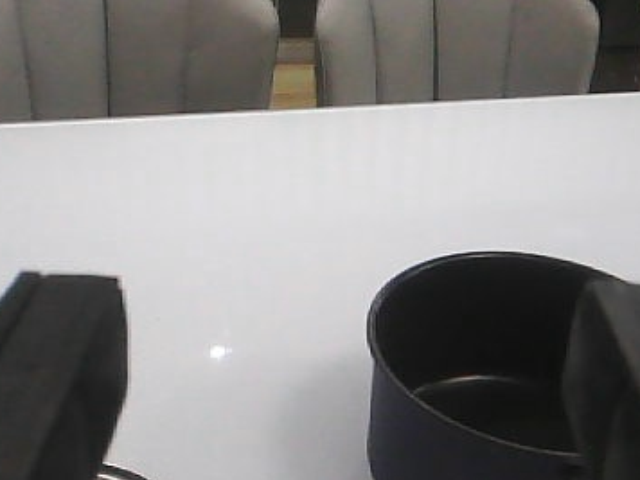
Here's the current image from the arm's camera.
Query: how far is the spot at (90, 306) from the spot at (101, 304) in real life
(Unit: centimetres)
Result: 0.1 cm
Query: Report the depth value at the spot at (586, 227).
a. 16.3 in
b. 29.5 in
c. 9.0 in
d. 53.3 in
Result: b.
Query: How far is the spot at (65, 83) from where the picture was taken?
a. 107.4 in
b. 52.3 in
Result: b.
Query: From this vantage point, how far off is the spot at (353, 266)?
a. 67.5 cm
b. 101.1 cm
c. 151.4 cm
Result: a.
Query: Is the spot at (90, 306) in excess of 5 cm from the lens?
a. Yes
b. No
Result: a.
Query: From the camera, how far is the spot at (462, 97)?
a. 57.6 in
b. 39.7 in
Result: a.
